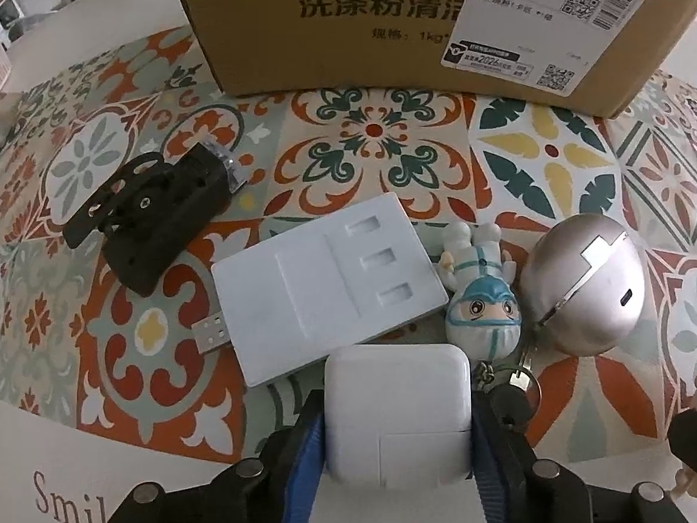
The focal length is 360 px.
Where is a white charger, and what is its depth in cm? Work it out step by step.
Position in the image: (395, 402)
Endpoints: (325, 416), (470, 416)
Apparent size = 470 - 325 = 145 px
True size ≈ 4.3 cm
Depth = focal length · true size / apparent size = 360 · 4.3 / 145 = 10.7 cm
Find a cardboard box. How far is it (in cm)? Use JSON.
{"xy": [290, 19], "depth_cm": 11.6}
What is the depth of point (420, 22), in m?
0.123
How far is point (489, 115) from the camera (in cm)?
17.0
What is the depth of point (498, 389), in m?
0.129
